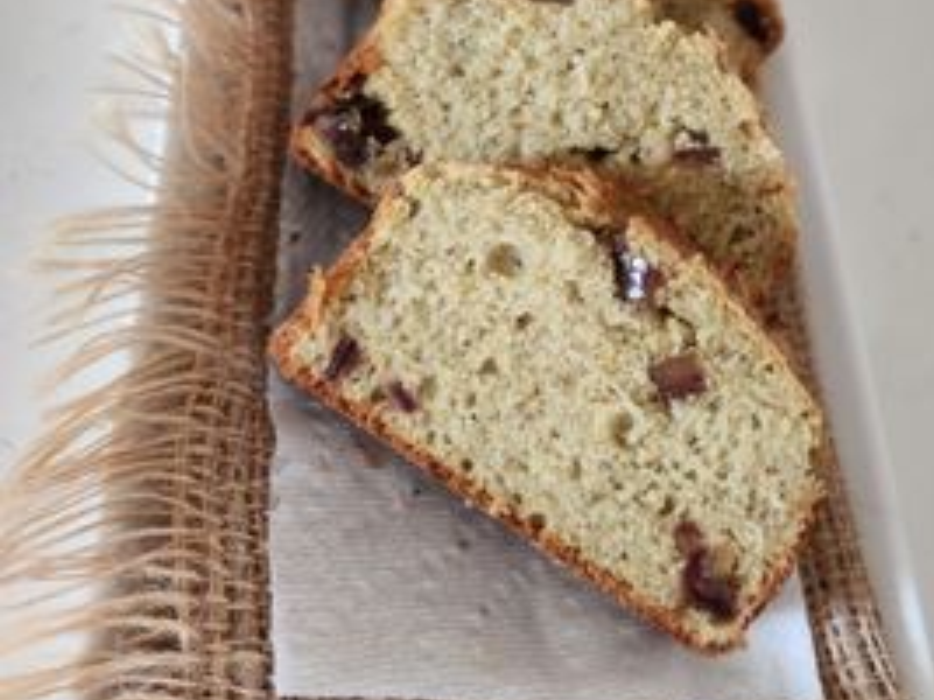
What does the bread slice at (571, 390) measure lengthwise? 9.1 centimeters.
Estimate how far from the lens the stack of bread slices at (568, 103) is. 45.1 centimeters.
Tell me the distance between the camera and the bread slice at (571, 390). 42.9 centimeters.
